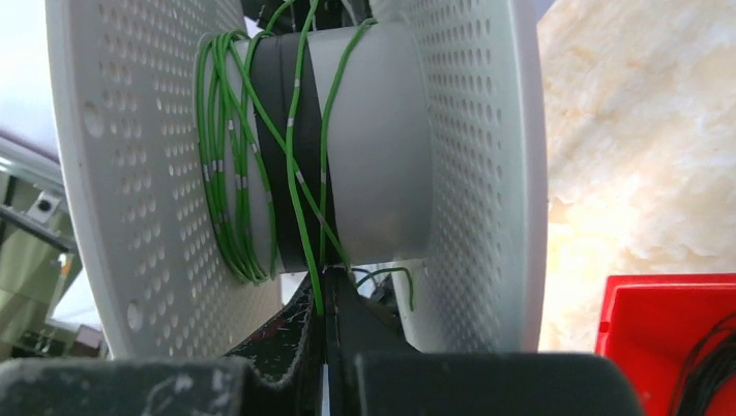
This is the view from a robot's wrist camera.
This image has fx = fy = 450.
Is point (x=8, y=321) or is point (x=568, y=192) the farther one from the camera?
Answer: Point (x=8, y=321)
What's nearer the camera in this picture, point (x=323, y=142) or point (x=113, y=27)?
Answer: Point (x=113, y=27)
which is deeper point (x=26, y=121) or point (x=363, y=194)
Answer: Point (x=26, y=121)
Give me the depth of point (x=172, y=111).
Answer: 11.7 cm
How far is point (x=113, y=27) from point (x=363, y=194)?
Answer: 8.4 cm
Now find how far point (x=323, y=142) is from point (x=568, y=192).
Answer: 40.1 cm
